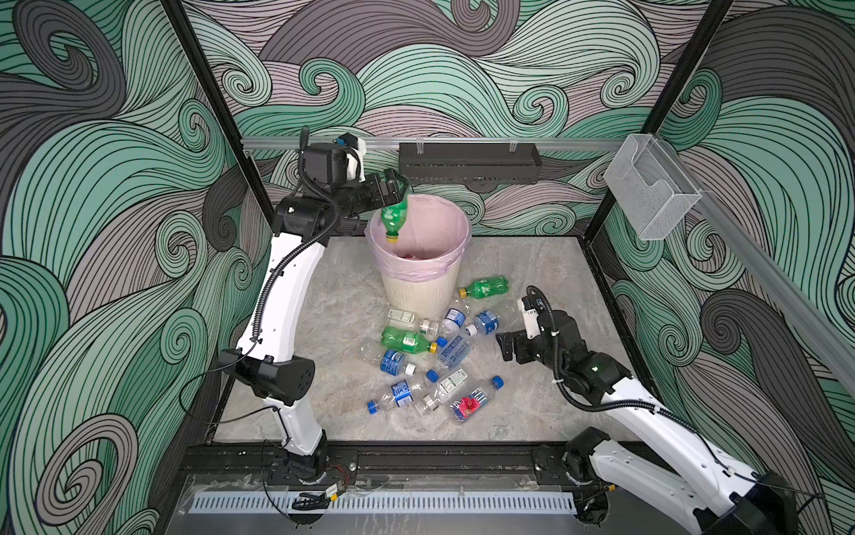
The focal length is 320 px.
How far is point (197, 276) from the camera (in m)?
0.822
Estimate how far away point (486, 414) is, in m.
0.826
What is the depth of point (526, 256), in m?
1.180
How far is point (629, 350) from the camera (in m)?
0.967
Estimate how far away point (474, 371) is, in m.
0.901
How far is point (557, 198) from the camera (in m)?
1.156
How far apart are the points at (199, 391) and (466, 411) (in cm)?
67.5
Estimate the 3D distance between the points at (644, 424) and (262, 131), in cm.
112.4
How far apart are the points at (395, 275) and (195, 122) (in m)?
0.630
